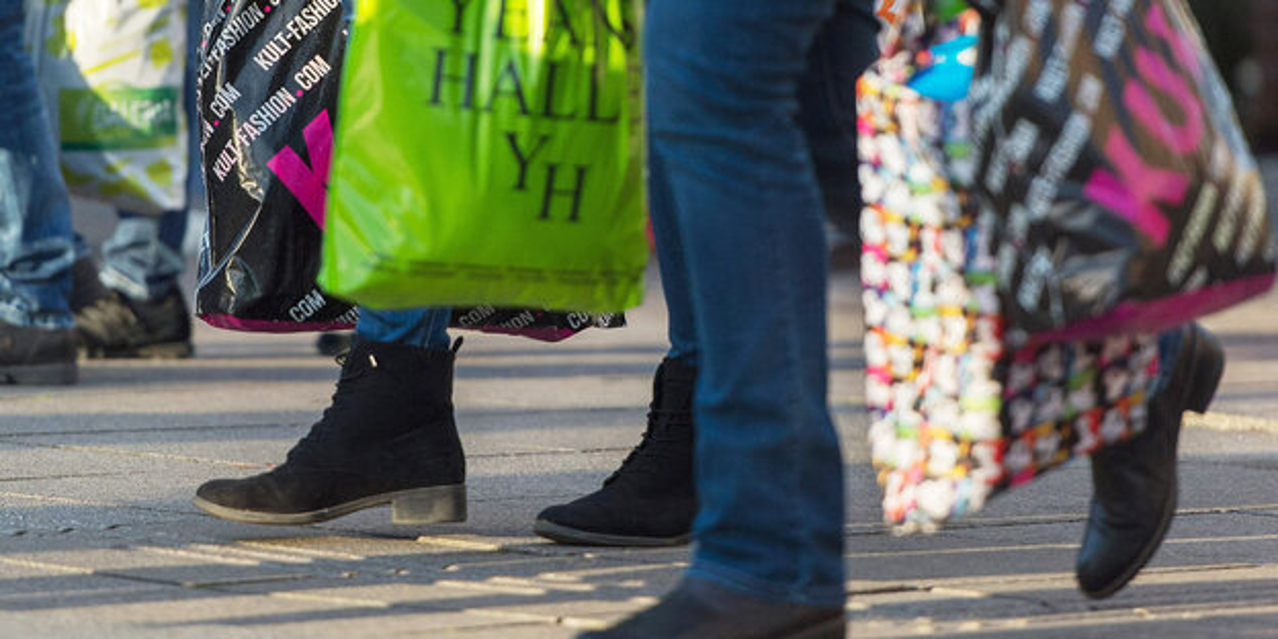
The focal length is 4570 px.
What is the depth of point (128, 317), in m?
13.031
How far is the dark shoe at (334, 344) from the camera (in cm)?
1337.1
